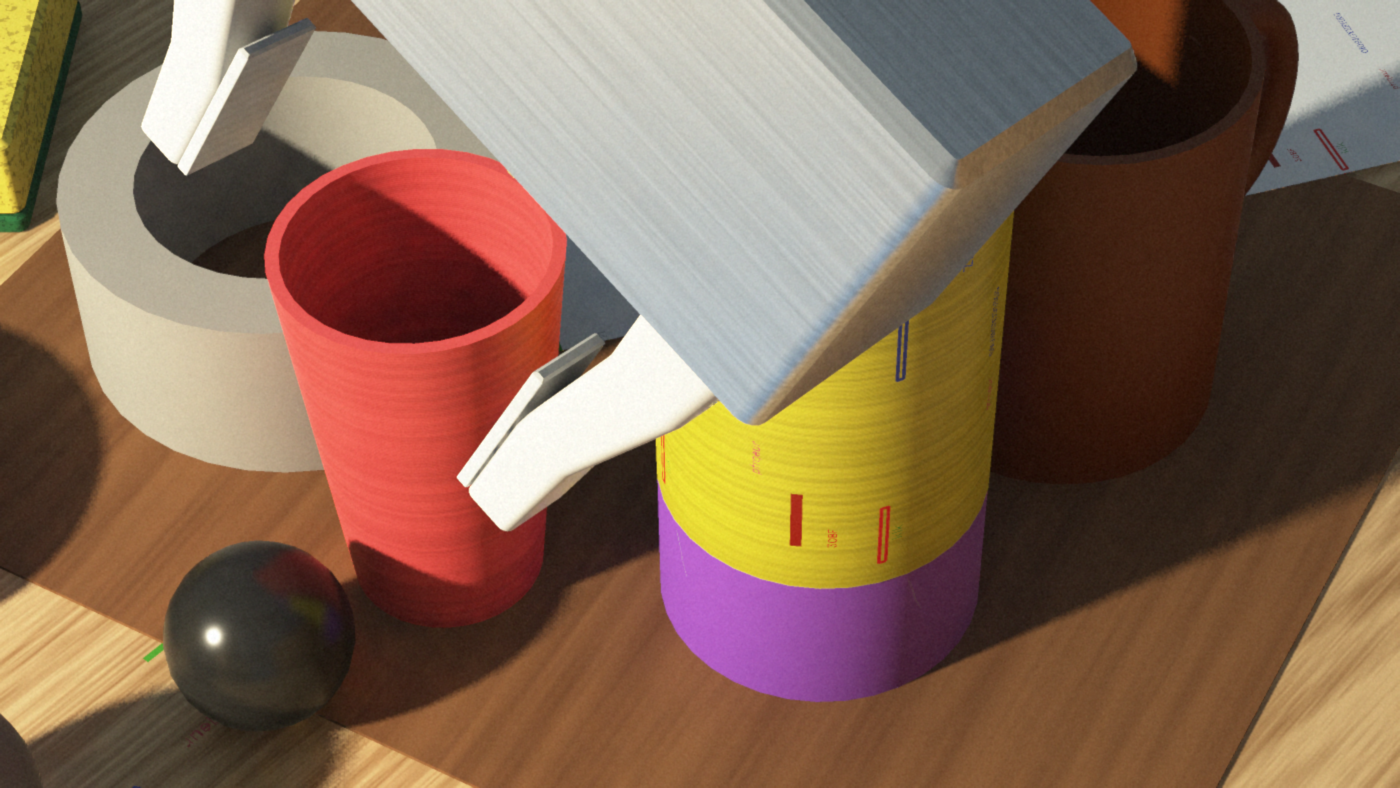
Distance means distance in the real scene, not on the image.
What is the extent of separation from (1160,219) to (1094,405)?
5.8 centimetres

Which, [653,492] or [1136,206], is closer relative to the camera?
[1136,206]

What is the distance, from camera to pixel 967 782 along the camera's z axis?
0.646 metres

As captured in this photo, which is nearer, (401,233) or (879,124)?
(879,124)

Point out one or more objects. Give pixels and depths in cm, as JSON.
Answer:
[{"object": "cup", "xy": [427, 401], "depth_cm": 61.3}]

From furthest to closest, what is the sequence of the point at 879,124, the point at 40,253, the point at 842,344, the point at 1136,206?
the point at 40,253, the point at 1136,206, the point at 842,344, the point at 879,124

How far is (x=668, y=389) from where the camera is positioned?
0.405m

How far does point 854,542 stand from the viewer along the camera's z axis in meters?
0.623

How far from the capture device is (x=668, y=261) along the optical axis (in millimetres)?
374

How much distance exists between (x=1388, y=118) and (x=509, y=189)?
0.941 ft

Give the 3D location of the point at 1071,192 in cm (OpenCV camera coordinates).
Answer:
(8.2, -4.5, 64.1)

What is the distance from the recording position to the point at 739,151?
0.359 m

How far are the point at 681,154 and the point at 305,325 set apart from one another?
25.5 centimetres

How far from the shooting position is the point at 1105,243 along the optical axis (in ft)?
2.137

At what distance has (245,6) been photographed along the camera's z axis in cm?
43.2

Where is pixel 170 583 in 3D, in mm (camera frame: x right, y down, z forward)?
(-126, 45, 689)

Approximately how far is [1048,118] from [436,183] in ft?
1.011

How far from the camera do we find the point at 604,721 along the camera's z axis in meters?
0.659
